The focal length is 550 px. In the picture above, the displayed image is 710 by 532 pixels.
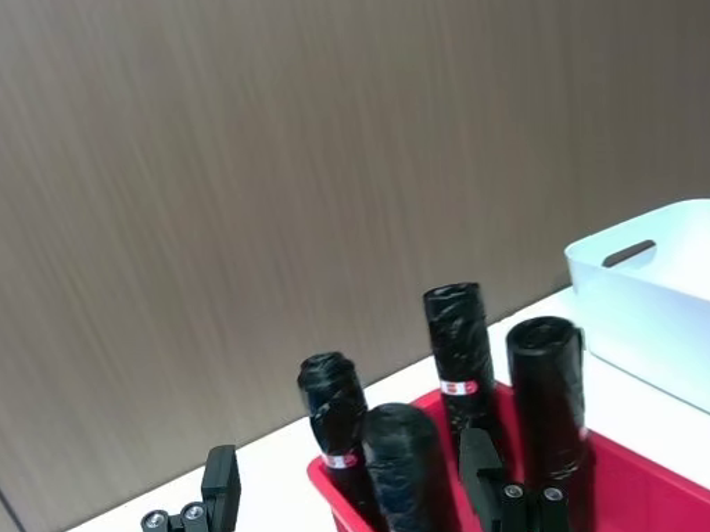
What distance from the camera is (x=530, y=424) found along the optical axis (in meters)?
0.349

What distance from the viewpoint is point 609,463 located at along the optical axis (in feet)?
1.214

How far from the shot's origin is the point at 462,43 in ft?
1.947

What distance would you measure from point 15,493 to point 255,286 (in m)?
0.292

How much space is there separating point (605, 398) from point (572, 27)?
42.7 cm

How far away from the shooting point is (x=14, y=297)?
447mm

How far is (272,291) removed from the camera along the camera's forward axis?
55.6 cm

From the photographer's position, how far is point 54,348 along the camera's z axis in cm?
47.0

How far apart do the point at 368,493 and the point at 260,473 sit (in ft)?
0.604

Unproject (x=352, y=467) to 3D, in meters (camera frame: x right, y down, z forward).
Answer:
(-0.002, 0.141, 0.379)

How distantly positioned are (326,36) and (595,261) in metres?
0.362

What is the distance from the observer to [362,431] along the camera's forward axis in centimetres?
29.2

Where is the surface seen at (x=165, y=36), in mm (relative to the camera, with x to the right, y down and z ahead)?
(-162, -196, 459)

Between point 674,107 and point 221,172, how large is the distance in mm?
633

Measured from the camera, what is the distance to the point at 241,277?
0.537m

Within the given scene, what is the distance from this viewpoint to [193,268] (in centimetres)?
51.3

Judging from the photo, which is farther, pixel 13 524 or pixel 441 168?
pixel 441 168

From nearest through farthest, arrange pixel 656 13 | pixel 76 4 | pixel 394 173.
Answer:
pixel 76 4, pixel 394 173, pixel 656 13

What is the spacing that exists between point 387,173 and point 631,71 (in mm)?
375

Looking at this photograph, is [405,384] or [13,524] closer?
[13,524]

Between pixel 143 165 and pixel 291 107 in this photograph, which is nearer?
pixel 143 165

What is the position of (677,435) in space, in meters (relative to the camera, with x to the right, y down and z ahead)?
(0.268, 0.142, 0.463)

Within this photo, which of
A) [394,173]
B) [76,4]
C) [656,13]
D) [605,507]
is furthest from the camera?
[656,13]
